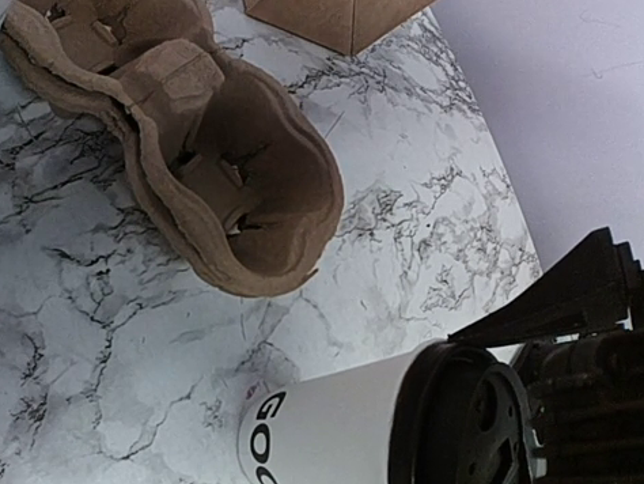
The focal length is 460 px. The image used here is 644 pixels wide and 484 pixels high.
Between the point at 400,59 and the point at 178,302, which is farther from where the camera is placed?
the point at 400,59

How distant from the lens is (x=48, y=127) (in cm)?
19.5

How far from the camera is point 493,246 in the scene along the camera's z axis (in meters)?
0.508

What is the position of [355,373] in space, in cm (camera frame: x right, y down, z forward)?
(1.4, 5.5, 18.8)

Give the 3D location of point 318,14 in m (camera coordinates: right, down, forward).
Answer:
(-0.002, -0.177, 0.328)

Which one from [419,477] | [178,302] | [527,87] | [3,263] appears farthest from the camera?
[527,87]

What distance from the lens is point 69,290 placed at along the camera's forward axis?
0.184 metres

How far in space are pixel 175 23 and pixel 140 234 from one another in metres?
0.111

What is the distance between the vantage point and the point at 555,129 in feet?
1.994

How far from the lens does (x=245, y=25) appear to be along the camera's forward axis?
0.316 metres

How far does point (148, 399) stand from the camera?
0.195 meters

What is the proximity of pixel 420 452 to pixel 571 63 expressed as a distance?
2.076 ft

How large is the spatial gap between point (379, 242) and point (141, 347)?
0.673ft

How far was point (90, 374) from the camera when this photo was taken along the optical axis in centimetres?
18.0

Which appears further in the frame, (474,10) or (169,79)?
(474,10)

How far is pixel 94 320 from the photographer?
0.189 metres

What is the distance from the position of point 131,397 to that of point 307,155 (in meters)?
0.150

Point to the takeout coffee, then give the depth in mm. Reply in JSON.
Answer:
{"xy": [334, 450], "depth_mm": 160}
